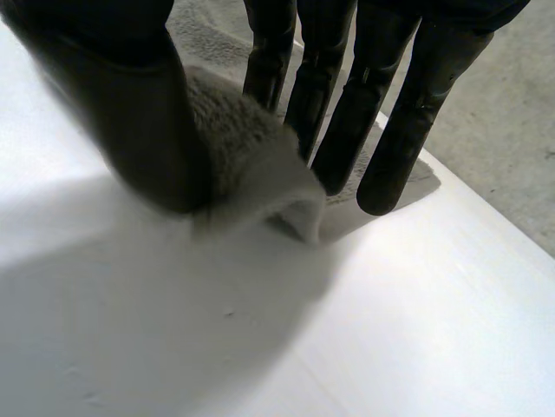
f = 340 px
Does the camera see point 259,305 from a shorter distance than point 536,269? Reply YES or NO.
YES
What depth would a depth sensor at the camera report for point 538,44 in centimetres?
About 47.3 centimetres
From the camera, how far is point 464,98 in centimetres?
About 53.2 centimetres
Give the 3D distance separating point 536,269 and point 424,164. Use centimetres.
About 19.9 centimetres
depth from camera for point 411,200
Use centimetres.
About 41.2 centimetres
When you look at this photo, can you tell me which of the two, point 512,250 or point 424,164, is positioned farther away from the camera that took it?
Point 424,164
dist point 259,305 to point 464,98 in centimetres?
About 49.4 centimetres
